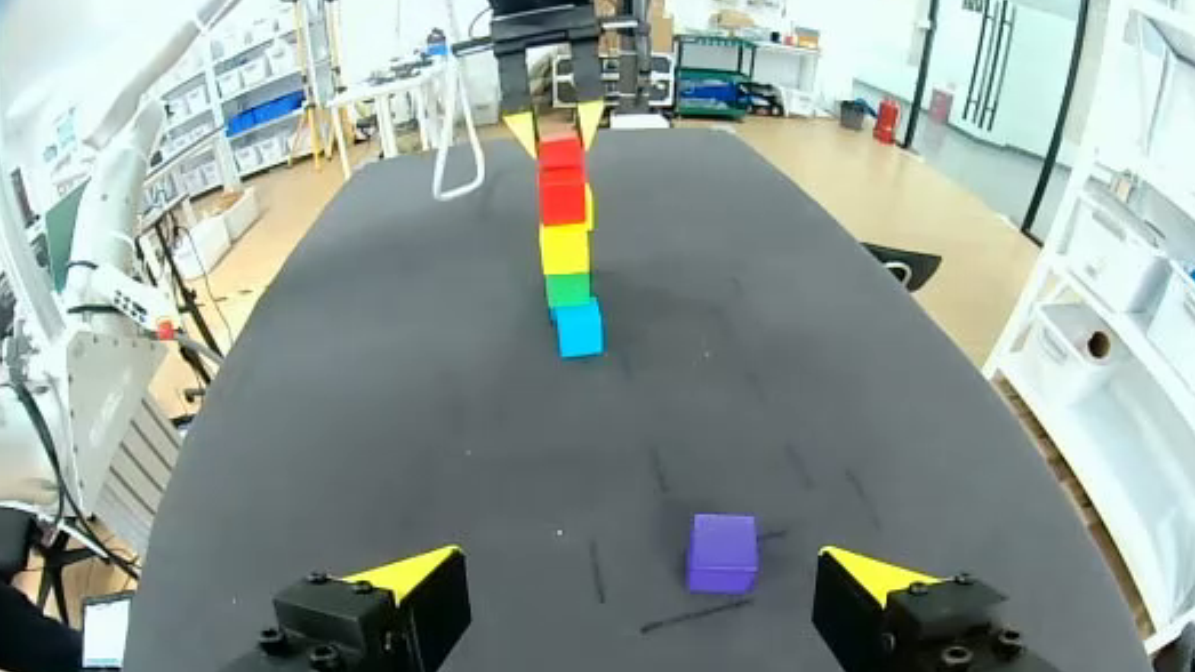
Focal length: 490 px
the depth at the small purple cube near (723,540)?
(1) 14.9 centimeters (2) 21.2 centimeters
(2)
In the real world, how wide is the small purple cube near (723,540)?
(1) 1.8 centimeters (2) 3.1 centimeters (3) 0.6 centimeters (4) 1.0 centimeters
(2)
